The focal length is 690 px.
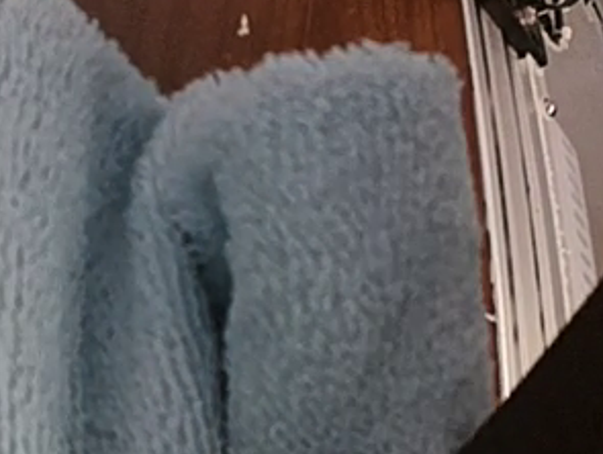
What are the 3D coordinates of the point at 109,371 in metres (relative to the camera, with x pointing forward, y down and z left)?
(0.079, 0.017, 0.023)

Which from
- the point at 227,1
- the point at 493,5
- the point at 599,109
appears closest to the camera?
the point at 227,1

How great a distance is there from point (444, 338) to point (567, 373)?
1.5cm

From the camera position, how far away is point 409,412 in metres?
0.076

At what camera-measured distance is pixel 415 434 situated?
7.6 centimetres

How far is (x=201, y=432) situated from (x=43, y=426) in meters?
0.019

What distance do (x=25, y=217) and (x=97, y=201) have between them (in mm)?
12

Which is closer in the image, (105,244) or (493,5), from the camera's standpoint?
(105,244)

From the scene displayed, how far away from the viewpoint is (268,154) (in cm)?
7.5

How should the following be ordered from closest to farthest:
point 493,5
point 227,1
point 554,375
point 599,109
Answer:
point 554,375, point 227,1, point 493,5, point 599,109

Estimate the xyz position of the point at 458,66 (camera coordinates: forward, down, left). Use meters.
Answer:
(0.253, -0.062, -0.059)

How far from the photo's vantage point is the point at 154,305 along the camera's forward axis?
0.265 ft

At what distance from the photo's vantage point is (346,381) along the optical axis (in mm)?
75

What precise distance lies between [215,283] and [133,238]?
1.2 cm

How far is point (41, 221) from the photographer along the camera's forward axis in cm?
7.6

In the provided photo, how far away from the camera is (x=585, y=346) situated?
0.067 meters

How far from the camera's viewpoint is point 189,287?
0.083m

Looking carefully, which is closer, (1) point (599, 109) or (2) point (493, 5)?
(2) point (493, 5)

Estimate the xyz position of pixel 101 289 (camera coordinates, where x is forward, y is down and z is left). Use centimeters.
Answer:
(8.3, 0.7, 2.5)

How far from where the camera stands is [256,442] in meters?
0.078

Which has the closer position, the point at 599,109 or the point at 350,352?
the point at 350,352

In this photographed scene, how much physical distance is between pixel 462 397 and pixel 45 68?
0.211 ft
